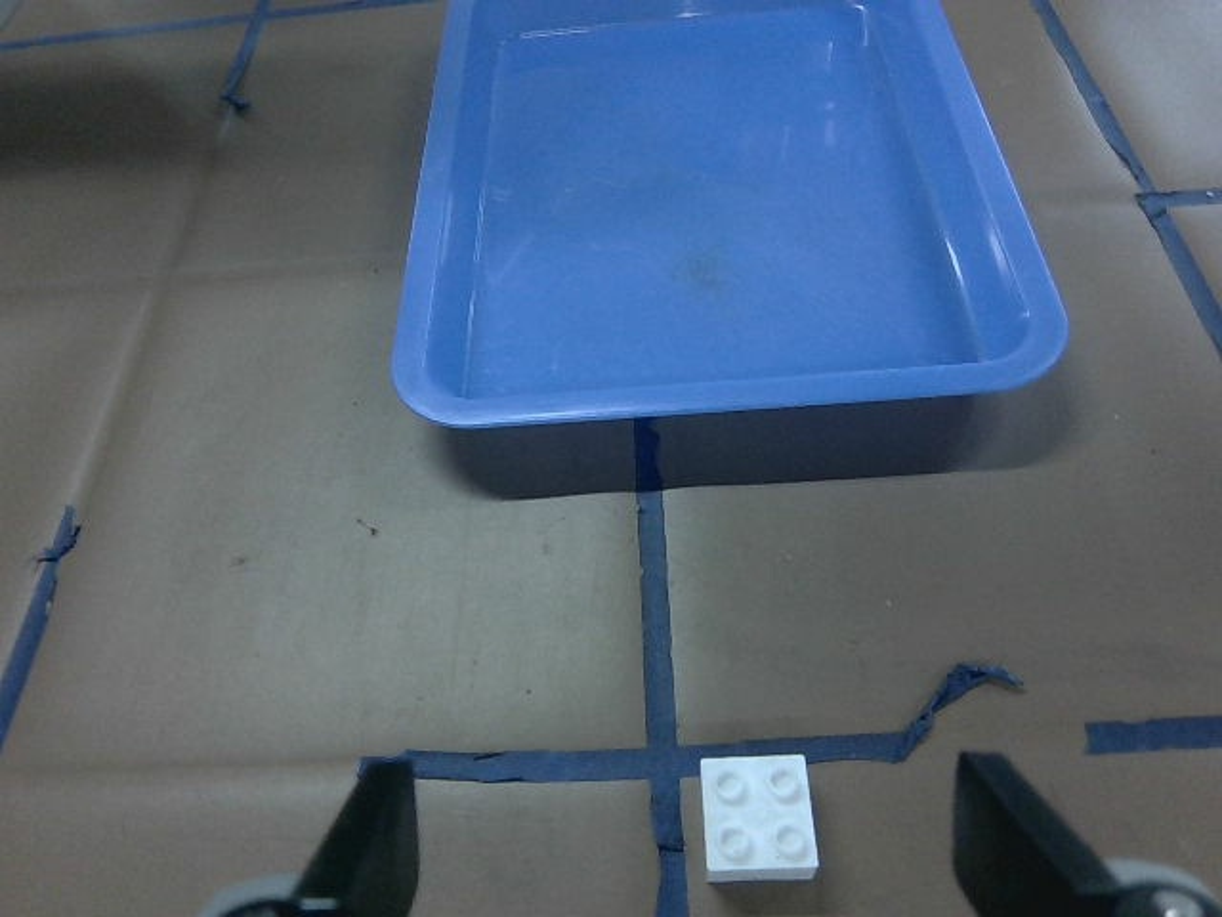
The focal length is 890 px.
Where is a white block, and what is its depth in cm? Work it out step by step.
Location: (757, 797)
Edge pixels: (705, 822), (812, 816)
Span in the image = sqrt((812 - 705)^2 + (822 - 816)^2) = 107 px
Physical span: about 3.1 cm
Depth = focal length * physical span / span in the image = 890 * 3.1 / 107 = 25.8 cm
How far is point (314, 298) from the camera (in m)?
0.429
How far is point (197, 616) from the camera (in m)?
0.339
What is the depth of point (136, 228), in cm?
47.2
